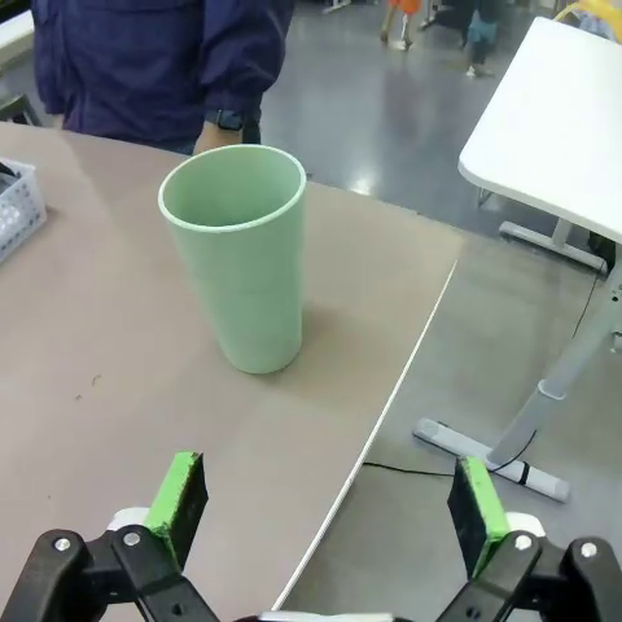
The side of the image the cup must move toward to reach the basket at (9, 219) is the left.
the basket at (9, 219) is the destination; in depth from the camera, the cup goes farther
